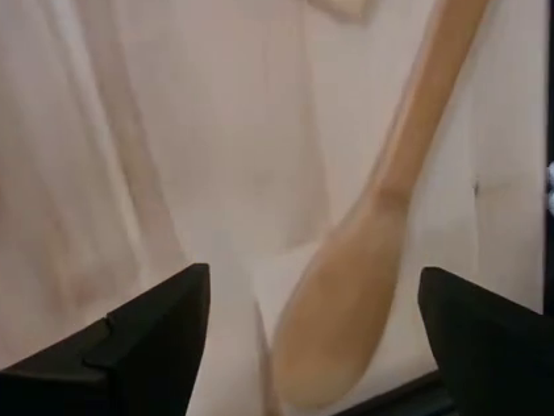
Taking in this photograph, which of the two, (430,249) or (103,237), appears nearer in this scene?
(103,237)

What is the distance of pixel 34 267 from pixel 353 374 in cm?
17.9

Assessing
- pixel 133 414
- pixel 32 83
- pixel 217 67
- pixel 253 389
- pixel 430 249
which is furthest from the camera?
pixel 430 249

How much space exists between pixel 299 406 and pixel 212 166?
14.5 centimetres

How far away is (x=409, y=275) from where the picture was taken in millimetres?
249

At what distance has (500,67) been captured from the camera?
242mm

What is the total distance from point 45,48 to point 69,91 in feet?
0.057

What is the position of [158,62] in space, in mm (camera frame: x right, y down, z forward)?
(-49, -60, 178)

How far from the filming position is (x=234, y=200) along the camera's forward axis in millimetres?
202

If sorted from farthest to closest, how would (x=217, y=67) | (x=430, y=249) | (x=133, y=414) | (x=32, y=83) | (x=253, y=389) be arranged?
1. (x=430, y=249)
2. (x=253, y=389)
3. (x=217, y=67)
4. (x=32, y=83)
5. (x=133, y=414)

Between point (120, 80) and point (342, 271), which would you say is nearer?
point (120, 80)

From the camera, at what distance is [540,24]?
24.6 centimetres

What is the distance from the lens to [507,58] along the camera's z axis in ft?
0.795

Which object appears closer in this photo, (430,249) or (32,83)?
(32,83)

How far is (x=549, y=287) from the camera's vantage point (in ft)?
0.923

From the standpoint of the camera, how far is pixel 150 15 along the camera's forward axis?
0.571 feet

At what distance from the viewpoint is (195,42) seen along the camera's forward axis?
7.18 inches

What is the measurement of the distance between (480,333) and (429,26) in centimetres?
18.8

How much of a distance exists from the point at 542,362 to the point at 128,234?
0.538 ft

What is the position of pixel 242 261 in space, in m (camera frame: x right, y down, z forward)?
(-0.017, 0.026, 0.210)

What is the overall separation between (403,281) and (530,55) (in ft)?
0.495

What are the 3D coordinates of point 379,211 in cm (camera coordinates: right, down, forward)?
(5.6, 0.2, 23.2)

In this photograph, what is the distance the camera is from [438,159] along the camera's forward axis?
239 mm
